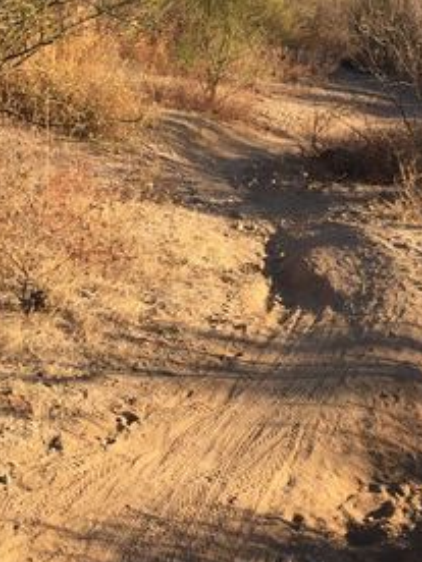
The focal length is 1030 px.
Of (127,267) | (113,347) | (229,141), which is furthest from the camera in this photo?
(229,141)

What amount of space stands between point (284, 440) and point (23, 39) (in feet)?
15.0

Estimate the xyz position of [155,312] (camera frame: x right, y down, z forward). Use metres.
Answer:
(-0.33, 0.19, 6.25)

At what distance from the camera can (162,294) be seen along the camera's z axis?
6568 mm

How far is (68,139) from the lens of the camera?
10.2 meters

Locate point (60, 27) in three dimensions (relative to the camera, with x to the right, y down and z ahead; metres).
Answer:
(-1.27, -2.14, 8.61)

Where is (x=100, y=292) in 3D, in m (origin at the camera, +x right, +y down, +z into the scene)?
(-0.68, 0.07, 6.36)

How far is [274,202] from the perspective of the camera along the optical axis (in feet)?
31.5

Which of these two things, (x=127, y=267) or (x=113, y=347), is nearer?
(x=113, y=347)

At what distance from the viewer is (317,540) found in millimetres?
4291

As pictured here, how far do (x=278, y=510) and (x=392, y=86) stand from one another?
370 inches

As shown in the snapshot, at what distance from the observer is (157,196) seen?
9017mm

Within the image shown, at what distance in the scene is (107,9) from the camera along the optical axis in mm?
8611

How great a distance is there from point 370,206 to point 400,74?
4.03m

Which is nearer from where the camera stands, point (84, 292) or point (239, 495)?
point (239, 495)

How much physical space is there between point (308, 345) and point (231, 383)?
796 millimetres

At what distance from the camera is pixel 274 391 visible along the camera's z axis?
216 inches

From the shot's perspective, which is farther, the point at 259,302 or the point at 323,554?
the point at 259,302

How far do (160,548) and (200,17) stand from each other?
10.7 metres

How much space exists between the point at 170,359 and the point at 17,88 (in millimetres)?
5459

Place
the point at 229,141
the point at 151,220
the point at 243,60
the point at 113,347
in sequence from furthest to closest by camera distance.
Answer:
1. the point at 243,60
2. the point at 229,141
3. the point at 151,220
4. the point at 113,347

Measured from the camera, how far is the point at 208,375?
558 cm

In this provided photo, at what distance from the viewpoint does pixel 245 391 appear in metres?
5.46
